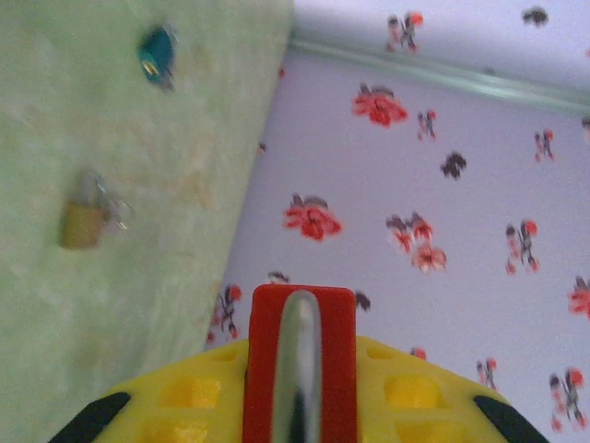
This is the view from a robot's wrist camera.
the point at (266,161)/the red lock seen at (300,369) farther from lens: The point at (266,161)
nearer of the point at (277,13) and the point at (480,88): The point at (277,13)
the point at (521,53) observed depth: 666 millimetres
the point at (82,232) depth estimate: 196 millimetres
measured depth of the point at (416,166): 739 millimetres
